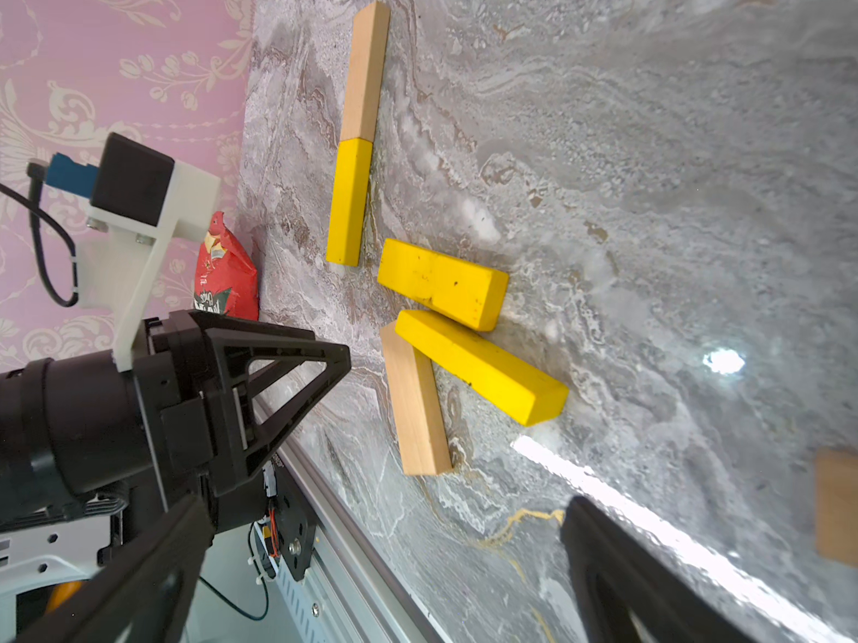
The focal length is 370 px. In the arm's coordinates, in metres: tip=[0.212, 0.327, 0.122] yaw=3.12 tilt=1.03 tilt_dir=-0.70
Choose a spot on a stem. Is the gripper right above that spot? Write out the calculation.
Stem: at (353, 203)
Spot straight below the gripper: (579, 450)
Offset right in the picture: about -0.153 m
Offset up in the picture: about 0.146 m
Picture right, in the arm's axes = (cos(yaw), sin(yaw)) = (cos(3.12), sin(3.12)) = (-1.000, 0.022)
Picture up, in the arm's axes = (-sin(yaw), cos(yaw)) = (-0.022, -1.000)
Move = offset right * picture right + offset up * picture up = -0.153 * (-1.000, 0.022) + 0.146 * (-0.022, -1.000) = (0.150, -0.149) m
New position = tip + move = (0.212, 0.327) + (0.150, -0.149) = (0.362, 0.178) m
Length of the move = sqrt(0.150^2 + (-0.149)^2) = 0.211 m
Lined up (within 0.02 m)? 0.211 >= 0.02, so no
